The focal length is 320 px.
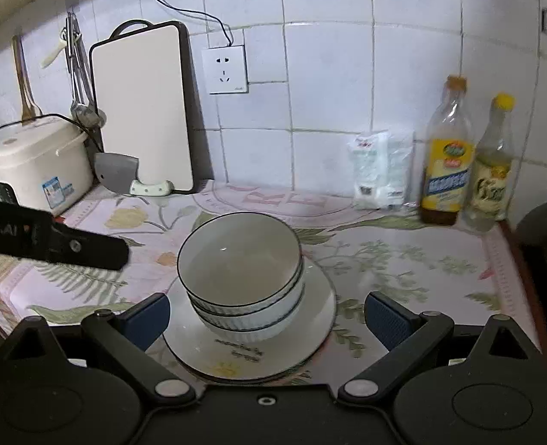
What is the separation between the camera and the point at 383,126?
0.523 meters

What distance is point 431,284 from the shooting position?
40.9cm

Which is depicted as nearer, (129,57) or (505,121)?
(505,121)

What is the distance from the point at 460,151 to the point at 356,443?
0.512 meters

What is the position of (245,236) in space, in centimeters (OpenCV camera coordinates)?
(-2.9, 1.5, 32.9)

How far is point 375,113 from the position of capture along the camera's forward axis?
51.5cm

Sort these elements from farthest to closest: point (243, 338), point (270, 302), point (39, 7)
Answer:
point (39, 7), point (243, 338), point (270, 302)

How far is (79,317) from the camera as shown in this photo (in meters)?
0.394

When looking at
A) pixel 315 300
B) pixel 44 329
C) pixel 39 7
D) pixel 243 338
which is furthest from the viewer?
pixel 39 7

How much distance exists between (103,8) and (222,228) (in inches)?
24.30

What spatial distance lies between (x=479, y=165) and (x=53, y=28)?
3.401ft

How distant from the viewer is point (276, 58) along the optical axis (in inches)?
20.11

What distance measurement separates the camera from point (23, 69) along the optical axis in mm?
678

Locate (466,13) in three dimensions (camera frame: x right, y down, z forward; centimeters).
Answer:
(31.2, -33.4, 35.6)

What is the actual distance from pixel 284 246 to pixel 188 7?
49.8 cm

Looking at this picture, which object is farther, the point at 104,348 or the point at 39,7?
the point at 39,7

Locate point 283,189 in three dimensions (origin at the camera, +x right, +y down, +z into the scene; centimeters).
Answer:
(2.1, -6.8, 65.7)

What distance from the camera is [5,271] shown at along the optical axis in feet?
1.584

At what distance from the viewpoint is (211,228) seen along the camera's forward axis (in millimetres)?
329

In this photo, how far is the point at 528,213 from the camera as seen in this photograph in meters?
0.496

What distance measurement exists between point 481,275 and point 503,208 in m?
0.208

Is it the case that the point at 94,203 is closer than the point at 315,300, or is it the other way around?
the point at 315,300

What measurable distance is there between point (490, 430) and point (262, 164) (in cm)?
63.4
